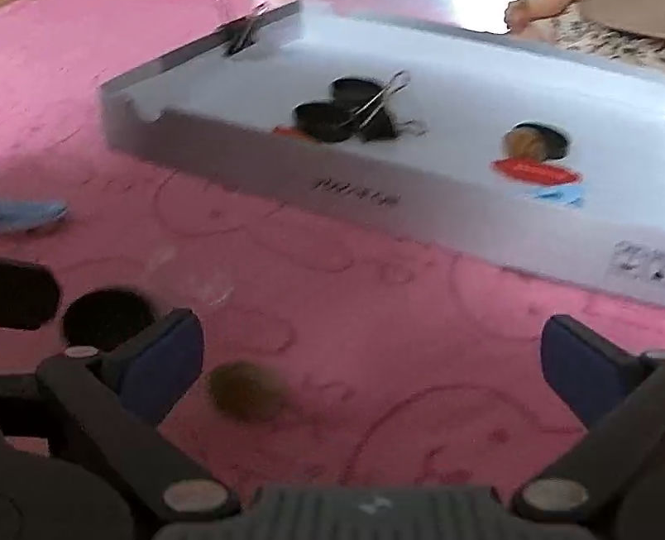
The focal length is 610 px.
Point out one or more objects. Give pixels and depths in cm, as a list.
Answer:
- white shallow box (452, 207): 23.8 cm
- blue clip (26, 215): 24.2 cm
- brown nut (245, 389): 17.9 cm
- black cap (108, 318): 20.2 cm

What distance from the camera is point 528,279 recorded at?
23.9 centimetres

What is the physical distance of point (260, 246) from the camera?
251 millimetres

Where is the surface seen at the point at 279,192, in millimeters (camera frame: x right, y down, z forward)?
(-23, -34, 270)

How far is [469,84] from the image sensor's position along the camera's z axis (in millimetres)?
394

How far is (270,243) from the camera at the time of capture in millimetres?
252

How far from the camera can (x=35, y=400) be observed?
84 millimetres

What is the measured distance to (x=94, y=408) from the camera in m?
0.076

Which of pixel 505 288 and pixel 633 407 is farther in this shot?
pixel 505 288

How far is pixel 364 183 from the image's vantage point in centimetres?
24.9

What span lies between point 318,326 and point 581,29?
1.293 feet

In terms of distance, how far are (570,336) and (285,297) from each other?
129 mm

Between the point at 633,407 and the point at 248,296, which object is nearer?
the point at 633,407

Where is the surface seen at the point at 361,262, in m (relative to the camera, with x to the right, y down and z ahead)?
(0.011, -0.003, 0.244)

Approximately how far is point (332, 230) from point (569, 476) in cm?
20.4

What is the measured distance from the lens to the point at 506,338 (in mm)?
214

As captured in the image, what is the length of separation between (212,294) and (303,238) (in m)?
0.049
